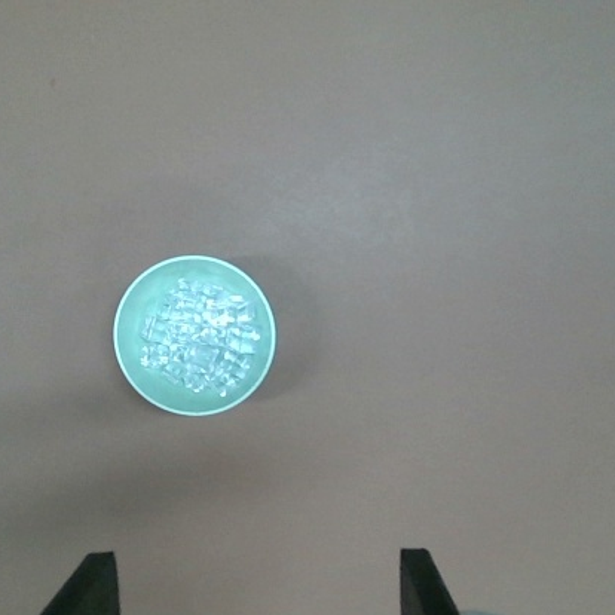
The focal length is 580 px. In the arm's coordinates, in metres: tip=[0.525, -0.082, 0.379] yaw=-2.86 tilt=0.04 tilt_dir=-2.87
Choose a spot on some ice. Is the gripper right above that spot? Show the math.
Ice: at (198, 334)
Going straight down, the gripper lands at: (264, 375)
Error right in the picture: about -0.058 m
Error up in the picture: about 0.041 m
Picture right, in the arm's axes = (cos(yaw), sin(yaw)) = (cos(-2.86), sin(-2.86)) = (-0.961, -0.278)
Picture up, in the arm's axes = (-sin(yaw), cos(yaw)) = (0.278, -0.961)
Move = error right * picture right + error up * picture up = -0.058 * (-0.961, -0.278) + 0.041 * (0.278, -0.961) = (0.067, -0.023) m
New position = tip + move = (0.525, -0.082) + (0.067, -0.023) = (0.592, -0.105) m
Length of the move = sqrt(0.067^2 + (-0.023)^2) = 0.071 m
Lined up (within 0.02 m)? 0.071 >= 0.02, so no
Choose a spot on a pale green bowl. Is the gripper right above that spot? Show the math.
Pale green bowl: at (131, 372)
Going straight down, the gripper lands at: (264, 375)
Error right in the picture: about -0.113 m
Error up in the picture: about 0.012 m
Picture right, in the arm's axes = (cos(yaw), sin(yaw)) = (cos(-2.86), sin(-2.86)) = (-0.961, -0.278)
Picture up, in the arm's axes = (-sin(yaw), cos(yaw)) = (0.278, -0.961)
Move = error right * picture right + error up * picture up = -0.113 * (-0.961, -0.278) + 0.012 * (0.278, -0.961) = (0.112, 0.020) m
New position = tip + move = (0.525, -0.082) + (0.112, 0.020) = (0.637, -0.062) m
Length of the move = sqrt(0.112^2 + 0.020^2) = 0.114 m
Lined up (within 0.02 m)? 0.114 >= 0.02, so no
